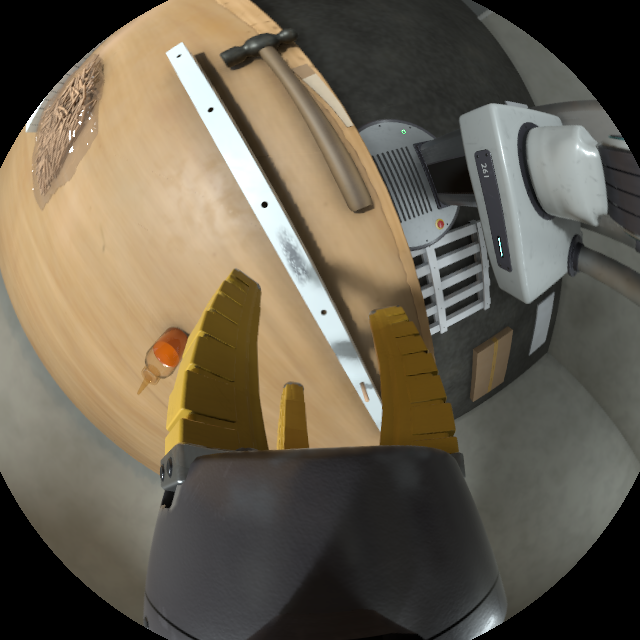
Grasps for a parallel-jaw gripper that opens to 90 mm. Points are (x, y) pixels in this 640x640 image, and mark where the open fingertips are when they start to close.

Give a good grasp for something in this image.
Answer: [[288, 116], [323, 100]]

